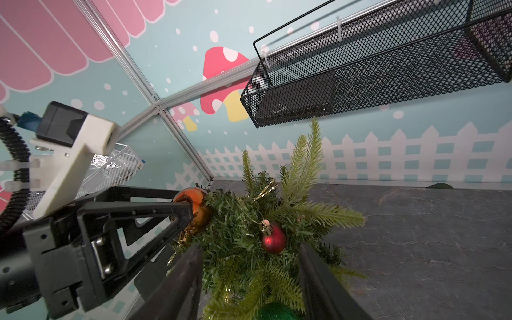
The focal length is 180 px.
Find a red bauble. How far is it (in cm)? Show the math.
Position in the image: (272, 241)
Opposite edges: (267, 234), (285, 246)
Span in pixels = √((285 - 267)² + (246 - 234)²) = 22 px
True span ≈ 2.3 cm
Depth = focal length × true span / span in pixels = 180 × 2.3 / 22 = 18.8 cm
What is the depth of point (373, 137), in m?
0.507
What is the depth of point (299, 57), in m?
0.423
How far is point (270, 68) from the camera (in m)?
0.464
